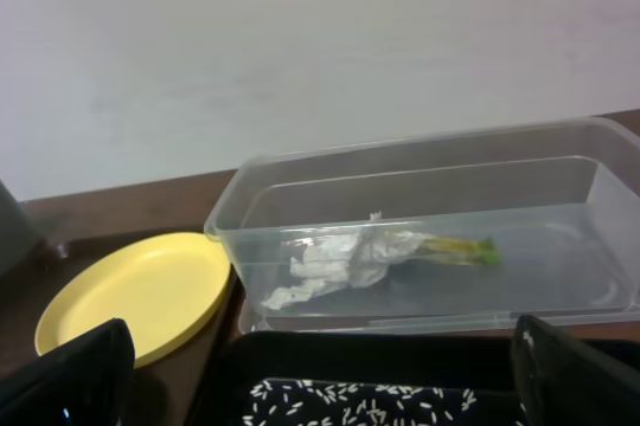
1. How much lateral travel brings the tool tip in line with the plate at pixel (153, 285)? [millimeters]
left: 171 mm
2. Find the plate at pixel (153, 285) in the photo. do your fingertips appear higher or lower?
lower
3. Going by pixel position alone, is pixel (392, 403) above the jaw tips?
no
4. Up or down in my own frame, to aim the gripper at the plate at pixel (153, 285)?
down
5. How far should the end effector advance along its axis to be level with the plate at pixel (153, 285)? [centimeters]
26.1 cm
